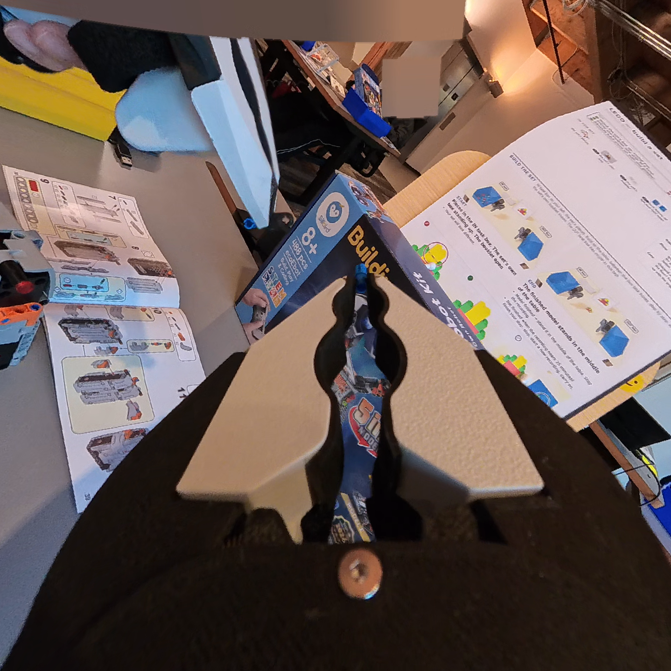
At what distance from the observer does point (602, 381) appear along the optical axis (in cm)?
37.2

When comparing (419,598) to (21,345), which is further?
(21,345)

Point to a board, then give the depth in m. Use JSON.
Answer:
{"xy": [597, 251], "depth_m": 0.382}

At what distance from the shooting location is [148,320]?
1.296 feet

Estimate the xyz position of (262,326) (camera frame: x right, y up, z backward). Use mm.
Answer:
(-84, 13, -458)

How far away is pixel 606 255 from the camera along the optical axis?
0.379m

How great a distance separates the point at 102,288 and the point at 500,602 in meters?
0.419

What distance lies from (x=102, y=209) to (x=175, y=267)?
10.1cm

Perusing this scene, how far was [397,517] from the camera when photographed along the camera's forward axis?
13.15 inches

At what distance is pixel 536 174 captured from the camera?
0.408 m

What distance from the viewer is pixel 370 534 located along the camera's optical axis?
35.4cm

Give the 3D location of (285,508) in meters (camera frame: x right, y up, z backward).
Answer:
(-0.009, -0.031, -0.072)

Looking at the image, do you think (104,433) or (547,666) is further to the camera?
(104,433)

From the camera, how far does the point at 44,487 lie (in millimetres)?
275

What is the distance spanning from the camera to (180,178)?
1.962 feet

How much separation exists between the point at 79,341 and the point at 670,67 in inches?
271.66

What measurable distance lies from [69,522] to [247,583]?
28.8 cm

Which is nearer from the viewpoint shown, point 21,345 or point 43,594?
point 43,594
